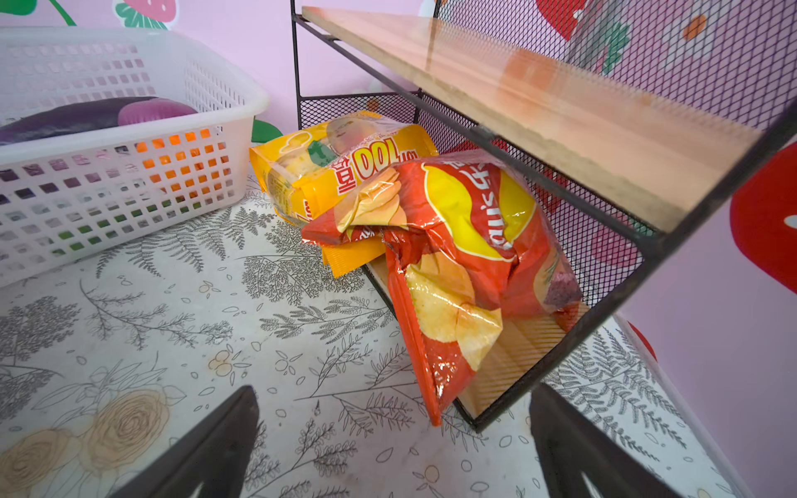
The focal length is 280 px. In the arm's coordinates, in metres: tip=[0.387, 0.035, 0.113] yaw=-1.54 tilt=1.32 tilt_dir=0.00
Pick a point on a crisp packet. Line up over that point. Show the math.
Crisp packet: at (465, 258)
Spot straight below the gripper: (367, 477)
Error right in the picture ≈ 0.036 m
Error up in the picture ≈ 0.062 m
Picture right, in the arm's axes = (cos(yaw), sin(yaw)) = (cos(-1.54), sin(-1.54)) = (0.031, -1.000)
Picture up, in the arm's axes = (-sin(yaw), cos(yaw)) = (1.000, 0.031)
Move = error right × picture right + error up × picture up = 0.036 × (0.031, -1.000) + 0.062 × (1.000, 0.031) = (0.063, -0.034) m
New position = tip + move = (0.387, 0.035) + (0.063, -0.034) = (0.450, 0.001) m
Length of the move = √(0.063² + (-0.034)²) = 0.072 m
Lined up already (within 0.02 m)? 0.072 ≥ 0.02, so no
